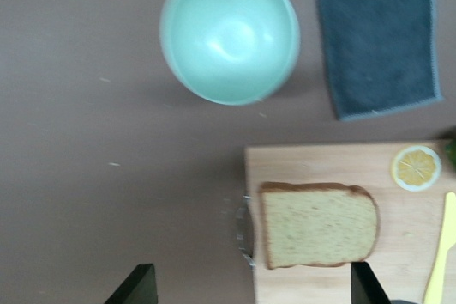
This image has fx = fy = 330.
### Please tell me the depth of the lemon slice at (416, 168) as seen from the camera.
The lemon slice at (416, 168) is at a depth of 398 mm.

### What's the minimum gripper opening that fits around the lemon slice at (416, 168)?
Edge to edge, the lemon slice at (416, 168) spans 57 mm.

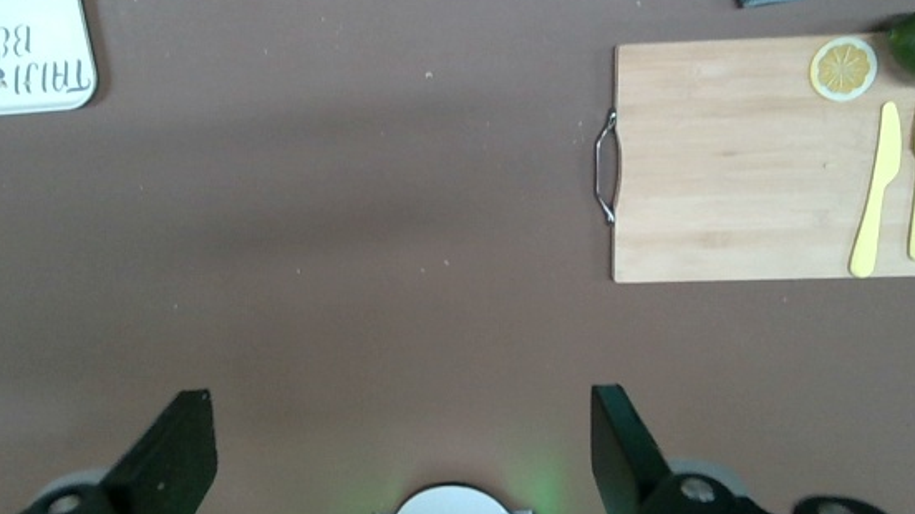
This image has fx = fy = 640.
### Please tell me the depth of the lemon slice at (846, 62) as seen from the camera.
The lemon slice at (846, 62) is at a depth of 580 mm.

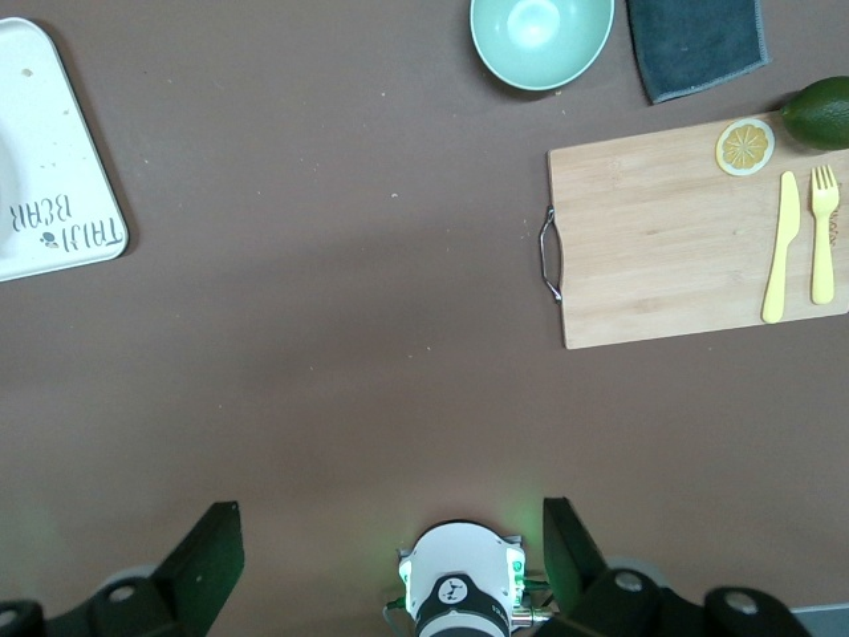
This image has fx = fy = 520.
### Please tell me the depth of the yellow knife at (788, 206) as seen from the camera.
The yellow knife at (788, 206) is at a depth of 560 mm.

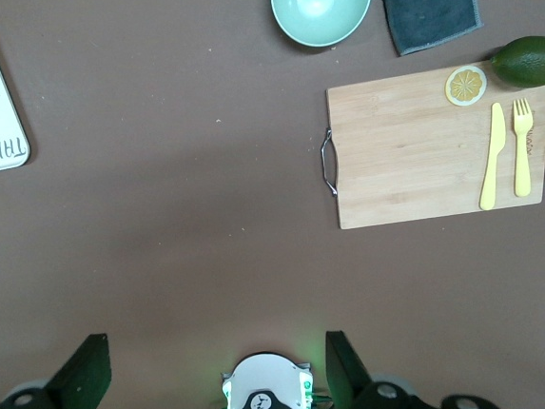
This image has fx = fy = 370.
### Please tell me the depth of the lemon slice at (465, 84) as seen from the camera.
The lemon slice at (465, 84) is at a depth of 549 mm.

